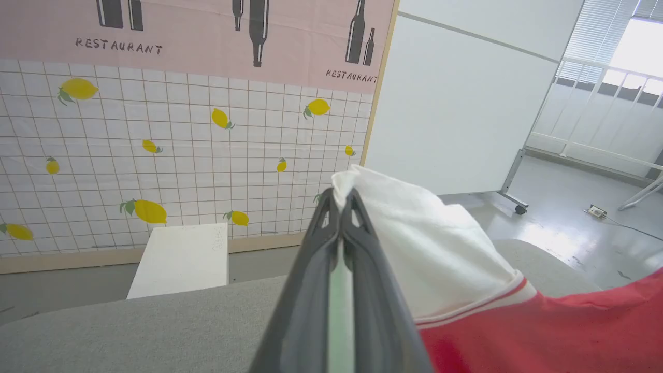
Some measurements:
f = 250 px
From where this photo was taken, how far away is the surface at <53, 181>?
634mm

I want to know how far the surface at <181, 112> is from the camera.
669mm

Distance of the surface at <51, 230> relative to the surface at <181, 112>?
522mm

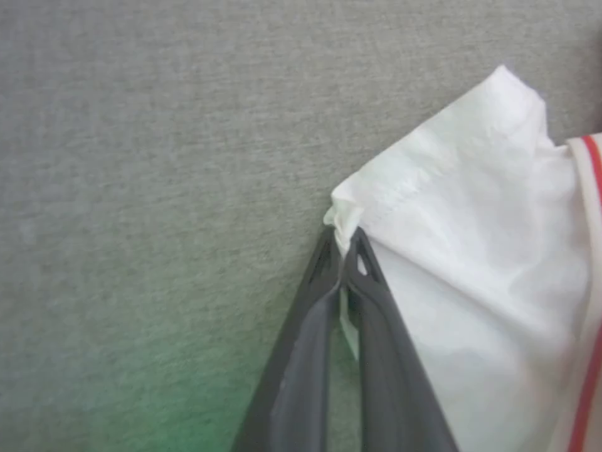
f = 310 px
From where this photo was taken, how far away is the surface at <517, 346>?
96mm

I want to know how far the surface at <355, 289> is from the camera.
75mm

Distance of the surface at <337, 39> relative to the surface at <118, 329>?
120mm

